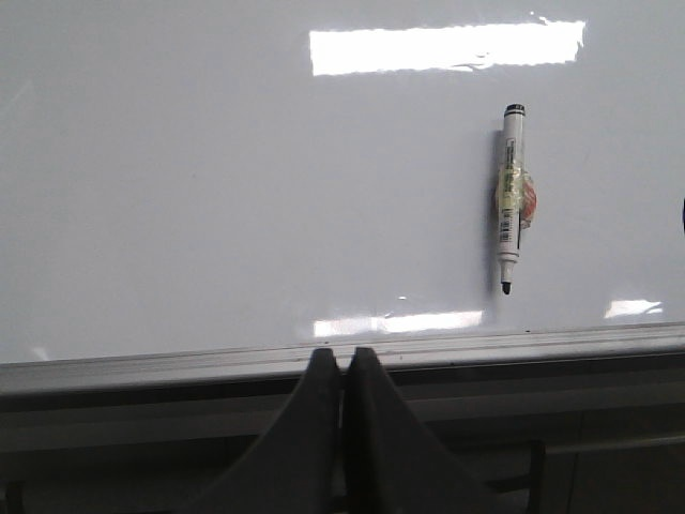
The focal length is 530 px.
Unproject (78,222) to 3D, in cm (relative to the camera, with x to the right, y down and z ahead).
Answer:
(-17.2, -0.9, 34.6)

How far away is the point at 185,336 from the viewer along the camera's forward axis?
33.6cm

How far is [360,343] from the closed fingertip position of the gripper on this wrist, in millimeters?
234

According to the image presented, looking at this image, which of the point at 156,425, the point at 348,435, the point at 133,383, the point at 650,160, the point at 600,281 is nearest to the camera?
the point at 348,435

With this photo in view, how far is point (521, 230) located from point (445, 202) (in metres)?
0.057

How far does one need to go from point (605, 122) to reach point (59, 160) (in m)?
0.392

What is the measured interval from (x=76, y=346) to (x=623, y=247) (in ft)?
1.225

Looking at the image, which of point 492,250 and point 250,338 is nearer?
point 250,338

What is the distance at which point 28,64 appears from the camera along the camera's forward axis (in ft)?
1.215

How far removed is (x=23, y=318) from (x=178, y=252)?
10.0 cm

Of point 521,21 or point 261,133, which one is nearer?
point 261,133

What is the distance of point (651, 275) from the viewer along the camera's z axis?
0.378 meters

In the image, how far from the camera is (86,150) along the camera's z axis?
359 millimetres

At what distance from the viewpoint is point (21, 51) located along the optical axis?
373 millimetres

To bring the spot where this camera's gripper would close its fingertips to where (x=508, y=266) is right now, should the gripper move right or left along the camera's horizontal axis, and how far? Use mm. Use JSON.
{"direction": "right", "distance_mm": 109}

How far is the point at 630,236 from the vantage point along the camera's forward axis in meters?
0.383

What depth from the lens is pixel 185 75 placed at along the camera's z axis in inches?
14.97

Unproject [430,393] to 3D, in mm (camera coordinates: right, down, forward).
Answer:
(60, 107, 361)

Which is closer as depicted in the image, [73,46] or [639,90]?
[73,46]

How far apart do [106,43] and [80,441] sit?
274 mm

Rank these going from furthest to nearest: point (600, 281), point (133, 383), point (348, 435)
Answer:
point (600, 281), point (133, 383), point (348, 435)

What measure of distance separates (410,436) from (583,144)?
0.373 meters

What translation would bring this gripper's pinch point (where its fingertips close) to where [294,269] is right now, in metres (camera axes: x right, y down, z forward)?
(-0.032, -0.010, 0.237)

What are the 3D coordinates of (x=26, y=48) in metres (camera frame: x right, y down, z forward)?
(-0.222, -0.131, 0.373)

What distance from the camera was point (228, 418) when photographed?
0.352m

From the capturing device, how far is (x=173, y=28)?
0.389m

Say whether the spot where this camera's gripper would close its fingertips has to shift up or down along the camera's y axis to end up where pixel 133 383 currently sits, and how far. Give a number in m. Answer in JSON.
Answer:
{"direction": "down", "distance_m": 0.057}
